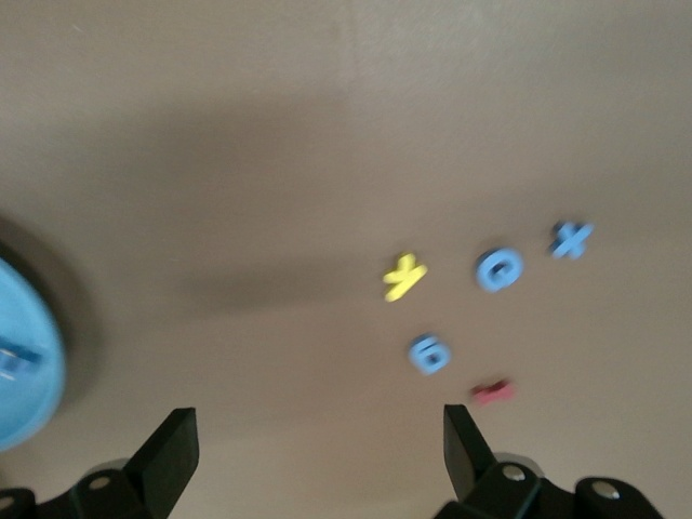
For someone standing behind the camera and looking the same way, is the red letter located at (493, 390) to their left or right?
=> right
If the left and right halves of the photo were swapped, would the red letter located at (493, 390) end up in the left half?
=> yes
